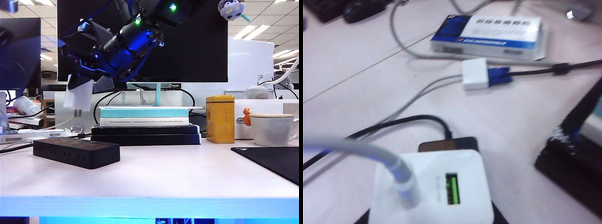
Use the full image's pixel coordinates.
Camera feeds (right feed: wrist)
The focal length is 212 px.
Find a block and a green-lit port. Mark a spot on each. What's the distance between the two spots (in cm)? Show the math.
Block: pixel (436, 187), depth ≈ 8.1 cm
Green-lit port: pixel (451, 188), depth ≈ 8.1 cm
Difference across the image ≈ 0.6 cm
Depth difference = 8.1 − 8.1 = 0.0 cm
Total distance = √(difference across the image² + depth difference²) = √(0.6² + 0.0²) = 0.6 cm
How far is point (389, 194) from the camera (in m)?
0.080
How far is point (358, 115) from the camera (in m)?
0.338
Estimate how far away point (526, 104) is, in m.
0.302
